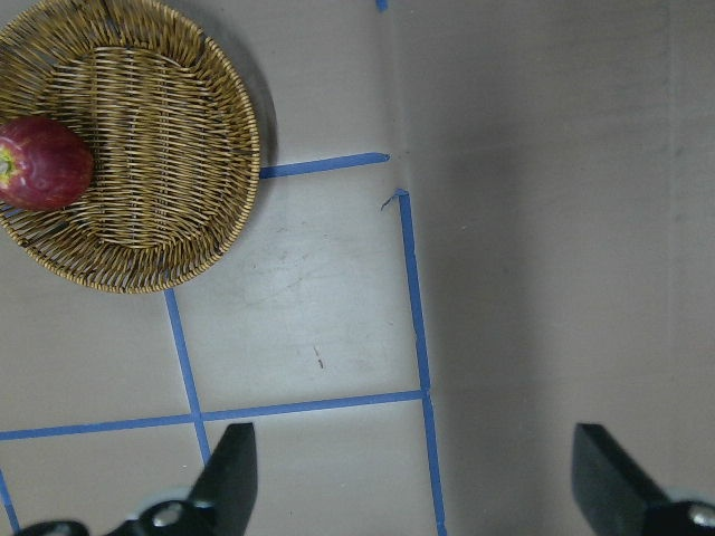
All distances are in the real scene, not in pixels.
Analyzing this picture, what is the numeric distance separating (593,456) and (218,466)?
0.088m

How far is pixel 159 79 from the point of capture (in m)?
0.453

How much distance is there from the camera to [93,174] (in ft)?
1.551

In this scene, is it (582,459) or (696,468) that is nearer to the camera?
(582,459)

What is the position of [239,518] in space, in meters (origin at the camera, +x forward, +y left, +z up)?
(0.121, 0.030, -0.058)

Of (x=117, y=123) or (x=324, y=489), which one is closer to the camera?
(x=117, y=123)

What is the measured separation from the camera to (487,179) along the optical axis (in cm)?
47.1

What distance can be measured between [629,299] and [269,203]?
35.1 centimetres

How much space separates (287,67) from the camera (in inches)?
17.78

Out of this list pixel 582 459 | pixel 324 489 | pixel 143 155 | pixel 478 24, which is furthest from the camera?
pixel 324 489

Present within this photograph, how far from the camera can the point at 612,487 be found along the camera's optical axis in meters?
0.114

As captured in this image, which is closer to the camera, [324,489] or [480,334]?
[480,334]

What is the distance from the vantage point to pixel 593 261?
19.14 inches

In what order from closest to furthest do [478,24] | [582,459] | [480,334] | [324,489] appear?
[582,459] < [478,24] < [480,334] < [324,489]

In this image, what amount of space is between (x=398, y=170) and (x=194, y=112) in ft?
0.613

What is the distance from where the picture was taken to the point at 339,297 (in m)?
0.504

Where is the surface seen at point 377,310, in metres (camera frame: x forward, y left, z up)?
(0.506, -0.009, -0.042)

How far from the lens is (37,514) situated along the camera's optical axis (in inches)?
22.83

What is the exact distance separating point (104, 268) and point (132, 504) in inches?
10.89

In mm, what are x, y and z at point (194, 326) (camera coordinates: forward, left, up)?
(516, 171, -58)

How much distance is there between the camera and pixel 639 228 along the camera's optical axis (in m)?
0.477

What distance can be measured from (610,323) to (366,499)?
1.018ft

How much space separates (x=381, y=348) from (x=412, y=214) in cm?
13.6
